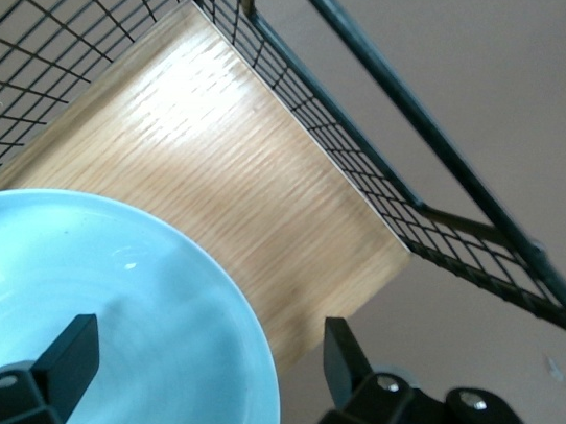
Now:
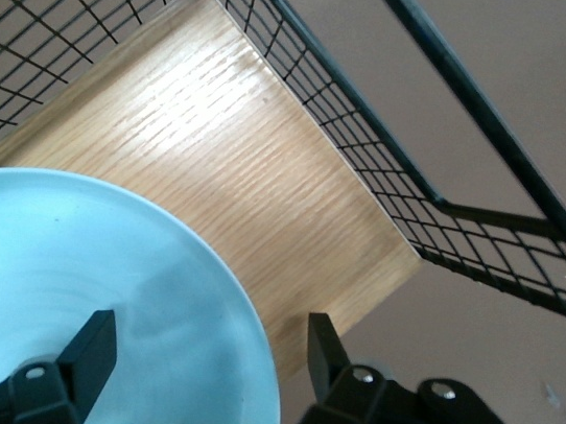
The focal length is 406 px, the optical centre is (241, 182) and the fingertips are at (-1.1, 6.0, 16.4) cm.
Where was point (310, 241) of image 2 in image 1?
[304, 241]
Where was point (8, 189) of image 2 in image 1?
[19, 207]
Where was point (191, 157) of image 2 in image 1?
[188, 167]
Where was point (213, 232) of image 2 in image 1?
[212, 236]
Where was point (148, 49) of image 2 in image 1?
[142, 67]
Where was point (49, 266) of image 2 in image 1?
[63, 274]
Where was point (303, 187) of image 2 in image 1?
[295, 190]
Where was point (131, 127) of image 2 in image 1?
[129, 142]
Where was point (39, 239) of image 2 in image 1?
[51, 251]
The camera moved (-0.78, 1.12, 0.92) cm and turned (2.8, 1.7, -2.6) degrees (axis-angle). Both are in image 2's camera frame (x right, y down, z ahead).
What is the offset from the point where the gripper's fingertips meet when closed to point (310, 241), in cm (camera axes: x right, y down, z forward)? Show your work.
In image 1: (304, 241)
Lens distortion: small
With the camera's turn undone = (304, 241) rotated by (-2.8, -1.7, 2.6) degrees = (289, 264)
Shift in y = 264 − 241 = 23 px
Pixels from centre = 264 − 182 = 82 px
Depth = (focal length × move down − pixels from centre × move ahead) / shift = (406 × 1.12 − 82 × 0.92) / 23 = (454.72 − 75.44) / 23 = 379.28 / 23 = 16.5 cm
Right of the camera = (x − centre x) × depth / focal length = (310 − 241) × 16.5 / 406 = 2.8 cm
Down from the camera = (y − centre y) × depth / focal length = (241 − 182) × 16.5 / 406 = 2.4 cm
From the fingertips = (right, down, depth) − fingertips = (2.8, 2.4, 16.5) − (-1.1, 6.0, 16.4) = (3.9, -3.6, 0.1) cm
Would the fingertips close on that exact spot? no
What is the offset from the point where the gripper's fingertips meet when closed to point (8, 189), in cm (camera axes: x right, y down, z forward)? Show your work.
In image 1: (19, 207)
Lens distortion: small
With the camera's turn undone = (19, 207) rotated by (-2.8, -1.7, 2.6) degrees = (1, 217)
Shift in y = 217 − 189 = 28 px
Pixels from centre = 217 − 182 = 35 px
Depth = (focal length × move down − pixels from centre × move ahead) / shift = (406 × 1.12 − 35 × 0.92) / 28 = (454.72 − 32.2) / 28 = 422.52 / 28 = 15.1 cm
Right of the camera = (x − centre x) × depth / focal length = (8 − 241) × 15.1 / 406 = -8.7 cm
Down from the camera = (y − centre y) × depth / focal length = (189 − 182) × 15.1 / 406 = 0.3 cm
From the fingertips = (right, down, depth) − fingertips = (-8.7, 0.3, 15.1) − (-1.1, 6.0, 16.4) = (-7.6, -5.7, -1.3) cm
Would the fingertips close on that exact spot? no
